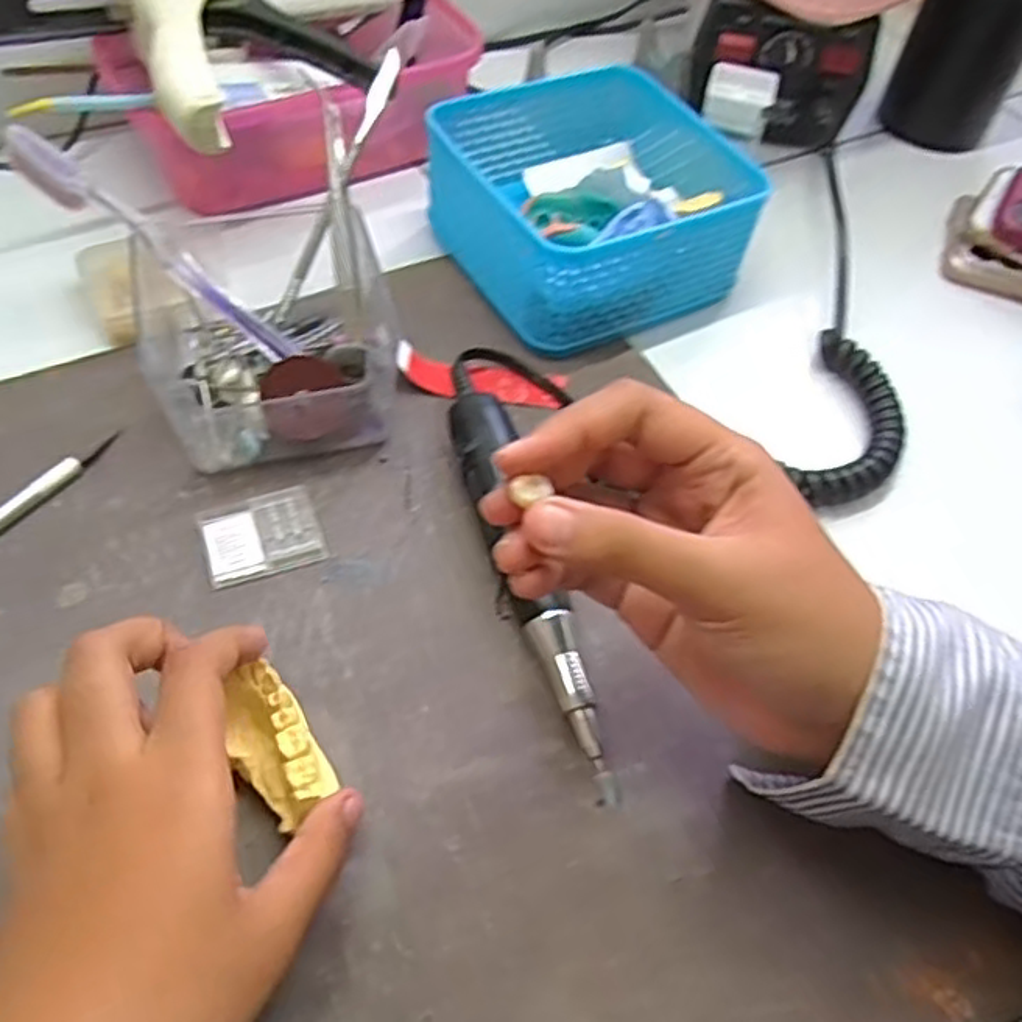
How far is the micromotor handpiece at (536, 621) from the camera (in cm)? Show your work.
Edges: (552, 382), (602, 803)
True size ≈ 16.4 cm
Size in pixels = √((602 − 552)² + (803 − 382)²) = 424 px
Focal length ≈ 870 px
Distance from the camera = focal length × true size / size in pixels = 870 × 16.4 / 424 = 33.7 cm
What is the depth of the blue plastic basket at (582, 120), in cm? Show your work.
Edges: (427, 195), (769, 195)
True size ≈ 17.4 cm
Size in pixels = 769 − 427 = 342 px
Distance from the camera = focal length × true size / size in pixels = 870 × 17.4 / 342 = 44.3 cm
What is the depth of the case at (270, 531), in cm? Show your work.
Edges: (204, 554), (318, 520)
True size ≈ 4.7 cm
Size in pixels = √((318 − 204)² + (554 − 520)²) = 119 px
Distance from the camera = focal length × true size / size in pixels = 870 × 4.7 / 119 = 34.4 cm
